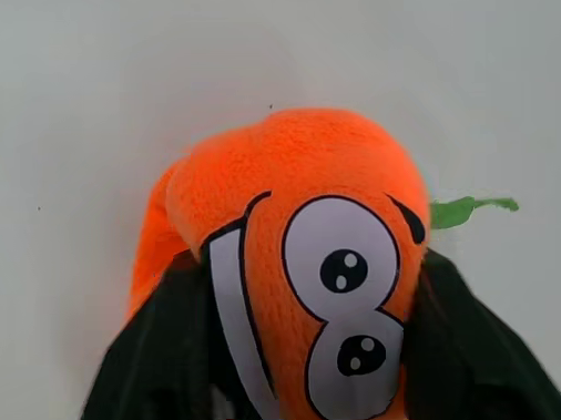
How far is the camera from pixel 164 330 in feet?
0.212

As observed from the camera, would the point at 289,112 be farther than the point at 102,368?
Yes

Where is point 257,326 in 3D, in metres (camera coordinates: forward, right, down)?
(0.075, -0.004, 0.020)

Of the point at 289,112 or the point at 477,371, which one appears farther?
the point at 289,112

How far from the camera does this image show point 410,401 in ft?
0.256

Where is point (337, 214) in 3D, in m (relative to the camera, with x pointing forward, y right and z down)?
(0.076, 0.010, 0.001)

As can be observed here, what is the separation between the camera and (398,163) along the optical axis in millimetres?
84

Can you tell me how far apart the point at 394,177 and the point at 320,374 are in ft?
0.123

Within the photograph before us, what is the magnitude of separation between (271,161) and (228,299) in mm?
26

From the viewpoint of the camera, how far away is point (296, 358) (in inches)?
3.00

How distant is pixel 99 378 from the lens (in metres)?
0.063

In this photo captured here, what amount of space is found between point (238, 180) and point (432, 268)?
0.125 feet

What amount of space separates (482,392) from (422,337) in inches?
0.47

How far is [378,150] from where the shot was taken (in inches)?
3.30

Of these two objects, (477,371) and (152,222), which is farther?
(152,222)

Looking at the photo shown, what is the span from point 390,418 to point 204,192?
5.5 centimetres

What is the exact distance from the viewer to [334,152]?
81 mm

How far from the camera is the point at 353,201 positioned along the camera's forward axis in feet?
0.251

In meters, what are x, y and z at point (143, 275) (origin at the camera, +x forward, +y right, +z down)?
(0.094, -0.030, 0.014)

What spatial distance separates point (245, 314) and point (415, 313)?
0.029 metres

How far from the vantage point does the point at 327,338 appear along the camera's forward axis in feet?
0.247
